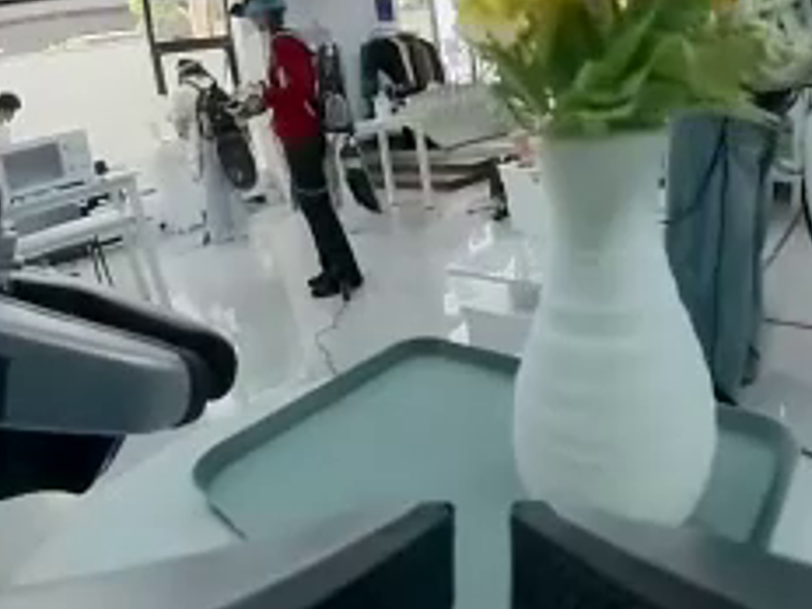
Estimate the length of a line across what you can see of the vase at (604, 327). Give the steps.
True size ≈ 7.2 cm
Edges: (530, 327), (691, 327)
Size in pixels = 691 − 530 = 161 px
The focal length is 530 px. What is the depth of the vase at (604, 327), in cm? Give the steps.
Depth = focal length × true size ÷ size in pixels = 530 × 7.2 ÷ 161 = 23.7 cm
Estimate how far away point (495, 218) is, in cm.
345.2
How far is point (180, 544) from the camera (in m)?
0.27
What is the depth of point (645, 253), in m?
0.22
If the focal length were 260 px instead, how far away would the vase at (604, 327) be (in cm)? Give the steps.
Depth = focal length × true size ÷ size in pixels = 260 × 7.2 ÷ 161 = 11.6 cm
